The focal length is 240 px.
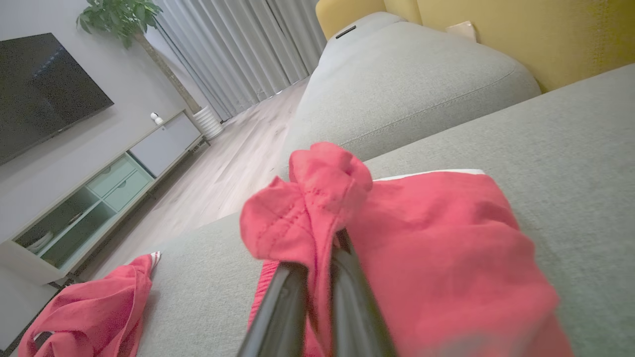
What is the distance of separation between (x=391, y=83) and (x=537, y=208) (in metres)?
0.468

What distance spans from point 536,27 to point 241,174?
5.178 feet

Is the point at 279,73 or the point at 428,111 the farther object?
the point at 279,73

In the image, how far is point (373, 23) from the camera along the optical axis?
1443 mm

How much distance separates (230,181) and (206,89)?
268.3cm

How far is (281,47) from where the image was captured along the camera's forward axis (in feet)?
10.523

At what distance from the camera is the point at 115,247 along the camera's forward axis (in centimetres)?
185.0

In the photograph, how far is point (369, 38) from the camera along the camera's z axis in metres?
1.087

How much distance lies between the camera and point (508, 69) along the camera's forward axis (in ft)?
1.411

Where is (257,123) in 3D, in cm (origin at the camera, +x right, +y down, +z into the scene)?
(-65.3, -81.2, 264.8)

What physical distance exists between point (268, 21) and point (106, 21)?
1736 millimetres

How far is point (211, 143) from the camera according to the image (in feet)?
10.087

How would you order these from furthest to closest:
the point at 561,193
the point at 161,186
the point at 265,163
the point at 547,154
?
the point at 161,186
the point at 265,163
the point at 547,154
the point at 561,193

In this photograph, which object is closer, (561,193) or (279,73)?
(561,193)

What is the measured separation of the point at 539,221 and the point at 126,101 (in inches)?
132.34

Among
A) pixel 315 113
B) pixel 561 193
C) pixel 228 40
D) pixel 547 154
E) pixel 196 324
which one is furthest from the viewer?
pixel 228 40

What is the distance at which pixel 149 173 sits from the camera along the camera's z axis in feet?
7.087

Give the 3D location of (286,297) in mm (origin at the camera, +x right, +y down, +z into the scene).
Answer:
(-8, 27, 66)

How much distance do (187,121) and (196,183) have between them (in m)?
1.129

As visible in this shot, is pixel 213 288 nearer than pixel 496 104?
Yes

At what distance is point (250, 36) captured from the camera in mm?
3154

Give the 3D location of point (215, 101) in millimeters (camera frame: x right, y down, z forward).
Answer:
(-1570, -1492, 3727)

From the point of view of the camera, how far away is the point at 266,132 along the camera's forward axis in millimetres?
2195
